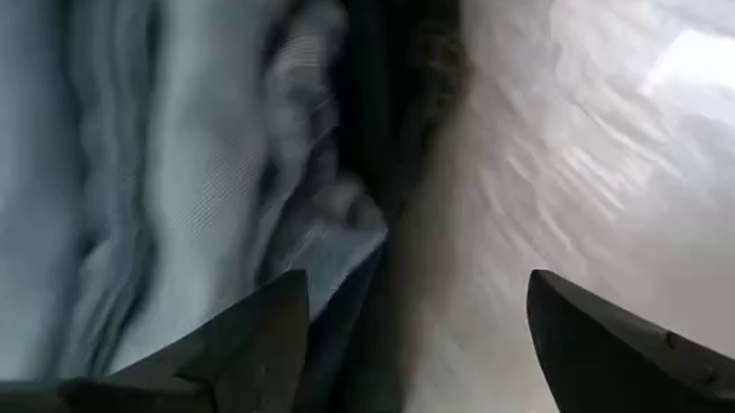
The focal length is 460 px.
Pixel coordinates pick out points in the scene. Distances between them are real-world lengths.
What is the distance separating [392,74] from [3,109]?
0.404ft

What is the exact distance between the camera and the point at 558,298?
0.089 metres

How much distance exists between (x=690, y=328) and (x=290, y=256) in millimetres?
130

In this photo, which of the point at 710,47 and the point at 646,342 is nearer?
the point at 646,342

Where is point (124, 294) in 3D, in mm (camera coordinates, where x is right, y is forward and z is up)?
(-66, 126, -24)

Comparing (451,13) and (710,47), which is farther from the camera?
(451,13)

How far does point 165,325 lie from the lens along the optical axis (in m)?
0.125

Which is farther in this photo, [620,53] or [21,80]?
[620,53]

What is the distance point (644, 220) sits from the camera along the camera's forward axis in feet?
0.504

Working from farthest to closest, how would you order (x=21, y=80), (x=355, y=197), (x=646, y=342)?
1. (x=355, y=197)
2. (x=21, y=80)
3. (x=646, y=342)

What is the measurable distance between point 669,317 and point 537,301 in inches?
3.17

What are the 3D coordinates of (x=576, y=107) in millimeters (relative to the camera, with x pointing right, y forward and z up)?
(77, 168, 36)

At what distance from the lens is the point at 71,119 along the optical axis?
0.393ft

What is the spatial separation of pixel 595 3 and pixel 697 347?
0.452 feet

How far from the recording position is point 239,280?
0.126 meters

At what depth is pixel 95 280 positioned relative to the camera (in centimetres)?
12.5

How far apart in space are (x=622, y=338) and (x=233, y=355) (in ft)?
0.194

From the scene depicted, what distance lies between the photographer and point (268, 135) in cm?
12.9

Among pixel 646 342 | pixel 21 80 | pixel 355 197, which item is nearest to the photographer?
pixel 646 342

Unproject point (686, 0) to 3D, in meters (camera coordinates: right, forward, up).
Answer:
(0.103, 0.147, 0.066)

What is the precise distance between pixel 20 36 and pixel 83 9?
0.051 ft

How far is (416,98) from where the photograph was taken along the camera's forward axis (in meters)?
0.193

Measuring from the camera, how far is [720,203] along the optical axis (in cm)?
14.1
